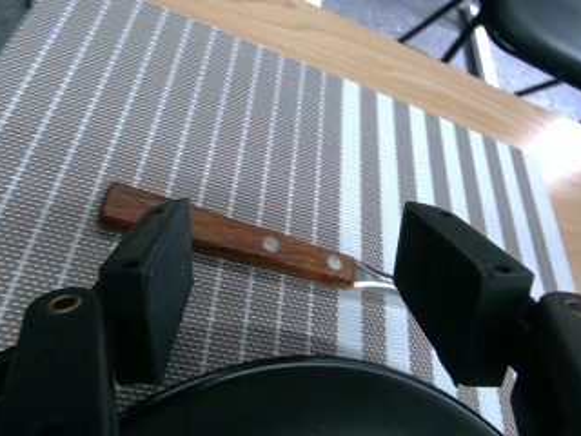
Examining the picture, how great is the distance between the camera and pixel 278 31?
0.728ft

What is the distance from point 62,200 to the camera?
0.133 meters

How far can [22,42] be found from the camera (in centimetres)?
15.2

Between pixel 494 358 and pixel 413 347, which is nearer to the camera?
pixel 494 358

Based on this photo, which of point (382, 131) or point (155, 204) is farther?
point (382, 131)

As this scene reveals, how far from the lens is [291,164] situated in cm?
18.3

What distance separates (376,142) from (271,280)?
10.3 cm

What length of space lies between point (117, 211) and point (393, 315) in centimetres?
11.8

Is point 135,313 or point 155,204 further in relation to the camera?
point 155,204

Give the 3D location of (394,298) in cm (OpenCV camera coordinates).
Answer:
(4.5, 3.5, 17.4)

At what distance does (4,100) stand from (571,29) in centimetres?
110.0

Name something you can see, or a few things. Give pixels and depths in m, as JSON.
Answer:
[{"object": "fork", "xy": [236, 240], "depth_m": 0.144}]

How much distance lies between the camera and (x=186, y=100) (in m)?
0.174

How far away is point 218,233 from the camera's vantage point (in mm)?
142

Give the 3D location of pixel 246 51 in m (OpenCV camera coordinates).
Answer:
(-0.023, -0.086, 0.203)

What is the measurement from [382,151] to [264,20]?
9.9 cm

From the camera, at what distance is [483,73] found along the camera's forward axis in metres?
1.484

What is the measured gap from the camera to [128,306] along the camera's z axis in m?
0.069
